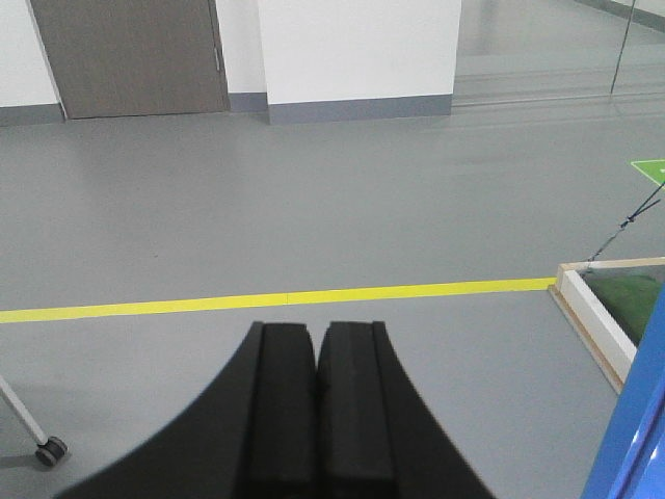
1. is the surface at x=18, y=112 closer than 2 m to the camera
Yes or no?
no
2. How far into the scene is the surface at x=419, y=112, counting from the camera? Tell me briefly.
Its depth is about 2.69 m.
3. What's the depth to the surface at x=48, y=467? Tell me briefly.
The camera is 1.09 m from the surface at x=48, y=467.
